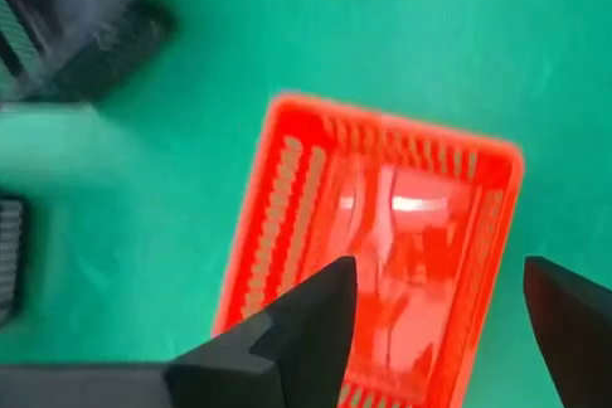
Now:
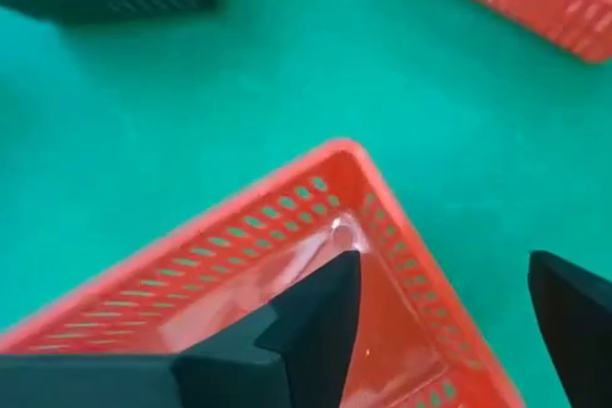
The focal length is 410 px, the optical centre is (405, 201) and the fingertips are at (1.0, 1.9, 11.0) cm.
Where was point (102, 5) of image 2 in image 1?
[107, 75]
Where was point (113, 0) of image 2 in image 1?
[111, 64]
